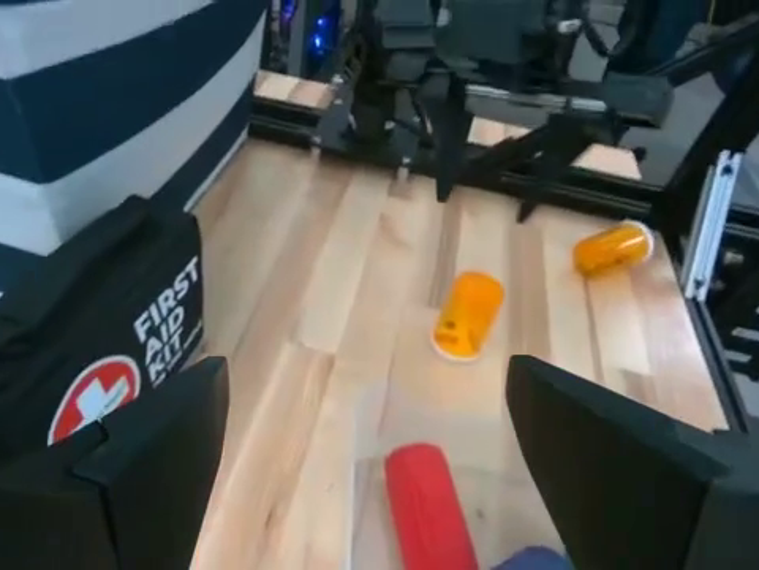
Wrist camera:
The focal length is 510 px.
Measured at the fingertips, my distance to the orange pill bottle seen at (475, 300) is 331 millimeters.
